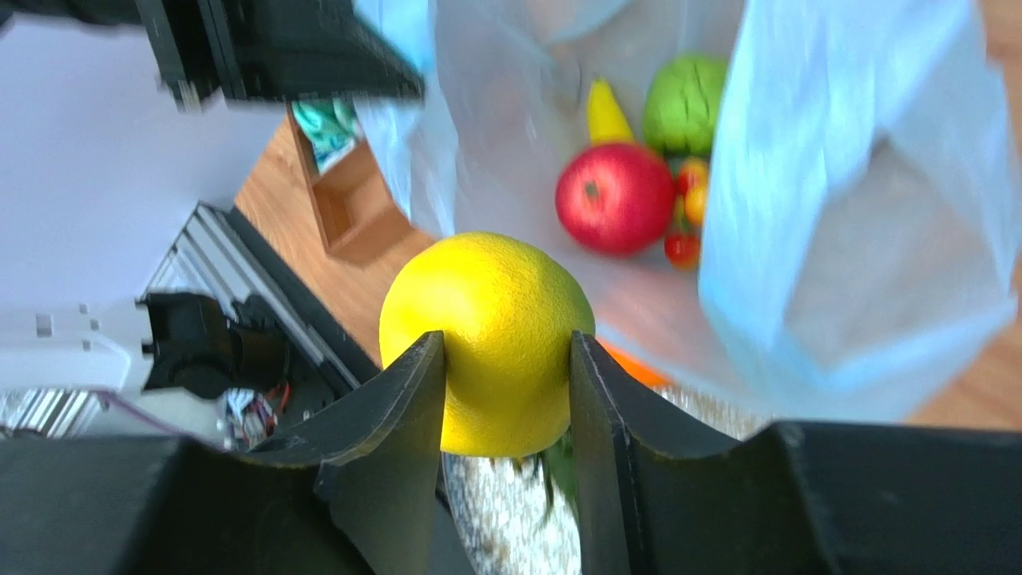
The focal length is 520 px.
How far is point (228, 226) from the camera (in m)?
0.682
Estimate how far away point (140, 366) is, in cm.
41.2
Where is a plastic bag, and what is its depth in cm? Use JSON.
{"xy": [849, 300], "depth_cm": 29.7}
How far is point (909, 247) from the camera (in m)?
0.294
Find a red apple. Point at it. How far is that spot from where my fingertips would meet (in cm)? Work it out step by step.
Where the fingertips would meet: at (502, 345), depth ≈ 14.9 cm
Red apple: at (615, 184), depth ≈ 31.3 cm
Ahead = object depth − fingertip depth = 31.3 − 14.9 = 16.4 cm
Right of the fingertips ≈ 6.8 cm
Down from the fingertips ≈ -7.9 cm
Distance = √(ahead² + right² + down²) = √(16.4² + 6.8² + (-7.9)²) = 19.4 cm
